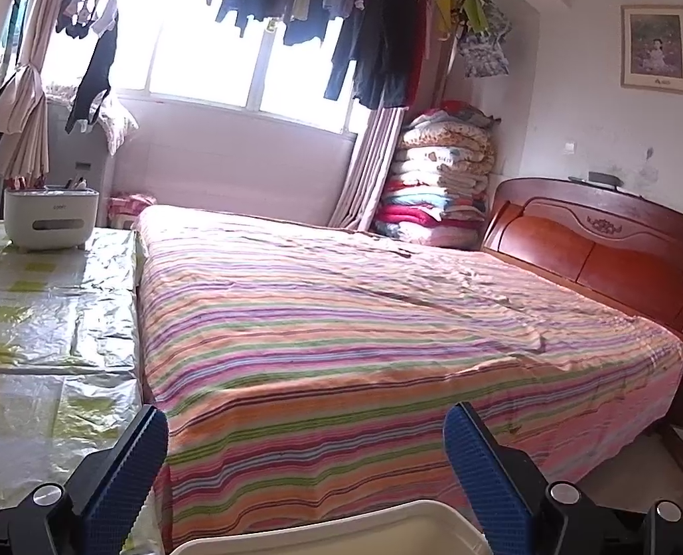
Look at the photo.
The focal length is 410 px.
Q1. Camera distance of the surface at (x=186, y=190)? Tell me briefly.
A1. The depth is 2.64 meters.

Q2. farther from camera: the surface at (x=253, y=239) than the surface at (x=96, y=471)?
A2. Yes.

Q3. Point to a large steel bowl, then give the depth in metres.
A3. I can't see the large steel bowl here.

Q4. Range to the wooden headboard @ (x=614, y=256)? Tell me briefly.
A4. That's 1.80 meters.

